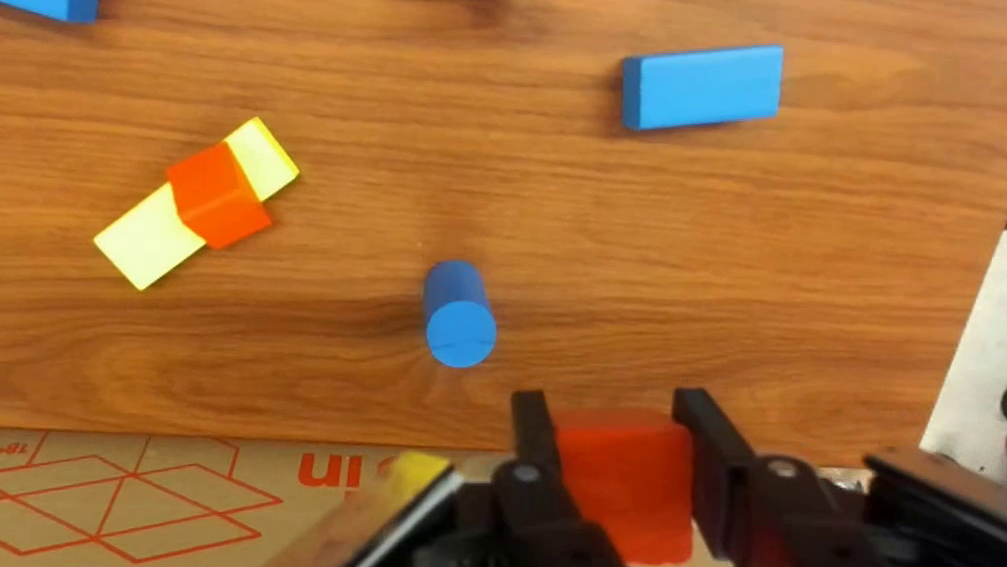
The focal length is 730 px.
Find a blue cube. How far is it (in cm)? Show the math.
Pixel: (711, 85)
Endpoints: (699, 51), (706, 123)
Apparent span = √((706 - 699)² + (123 - 51)²) = 72 px
Physical span ≈ 2.8 cm
Depth = focal length · physical span / apparent span = 730 · 2.8 / 72 = 28.4 cm
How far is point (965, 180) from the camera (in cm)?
35.2
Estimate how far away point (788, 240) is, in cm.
35.5
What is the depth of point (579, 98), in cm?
32.2
